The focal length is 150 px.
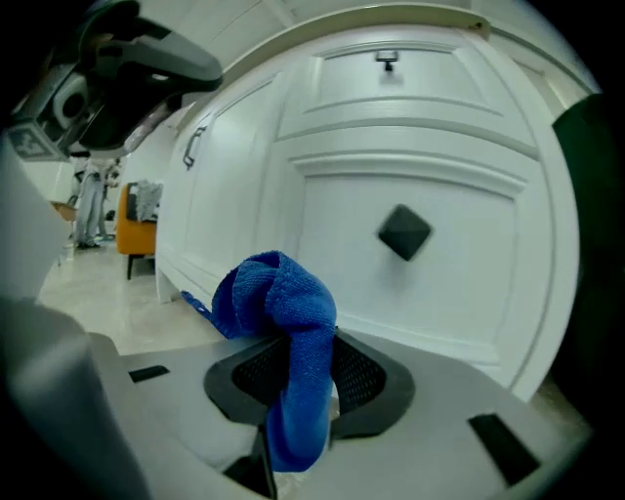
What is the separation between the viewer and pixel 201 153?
0.850 ft

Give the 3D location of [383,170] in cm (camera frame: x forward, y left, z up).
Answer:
(10.4, -5.9, 7.0)

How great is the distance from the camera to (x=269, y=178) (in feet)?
0.501

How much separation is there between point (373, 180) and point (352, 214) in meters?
0.035

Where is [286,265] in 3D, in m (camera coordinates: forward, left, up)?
(0.090, 0.015, -0.006)

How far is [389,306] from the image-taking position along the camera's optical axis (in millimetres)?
108

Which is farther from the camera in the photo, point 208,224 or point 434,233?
point 208,224

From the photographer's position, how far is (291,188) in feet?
0.460

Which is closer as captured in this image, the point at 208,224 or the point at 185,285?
the point at 208,224

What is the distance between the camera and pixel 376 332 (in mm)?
110

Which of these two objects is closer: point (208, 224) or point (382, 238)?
point (382, 238)

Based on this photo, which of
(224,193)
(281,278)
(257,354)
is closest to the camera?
(257,354)

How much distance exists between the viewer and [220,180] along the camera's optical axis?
209mm

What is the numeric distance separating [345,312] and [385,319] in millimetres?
35

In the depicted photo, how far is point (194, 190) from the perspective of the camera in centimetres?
26.1

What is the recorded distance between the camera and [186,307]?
18.09 inches

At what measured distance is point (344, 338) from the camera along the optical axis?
8.2cm

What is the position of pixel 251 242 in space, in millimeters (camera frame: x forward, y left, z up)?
(164, 70, 16)

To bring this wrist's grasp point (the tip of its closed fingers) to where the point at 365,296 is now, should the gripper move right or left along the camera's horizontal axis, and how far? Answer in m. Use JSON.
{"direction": "right", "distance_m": 0.052}

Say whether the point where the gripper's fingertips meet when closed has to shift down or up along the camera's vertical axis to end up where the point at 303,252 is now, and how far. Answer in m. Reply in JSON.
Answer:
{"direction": "up", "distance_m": 0.056}

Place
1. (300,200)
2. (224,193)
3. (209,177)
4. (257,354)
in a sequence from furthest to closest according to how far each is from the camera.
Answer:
(209,177) > (224,193) > (300,200) > (257,354)

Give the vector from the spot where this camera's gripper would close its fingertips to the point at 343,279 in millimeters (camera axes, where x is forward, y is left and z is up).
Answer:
(18, -34, 33)

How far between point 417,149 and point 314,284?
13.3 centimetres

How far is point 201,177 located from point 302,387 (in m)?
0.381

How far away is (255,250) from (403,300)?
15.3cm

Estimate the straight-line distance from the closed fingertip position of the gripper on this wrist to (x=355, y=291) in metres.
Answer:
0.052
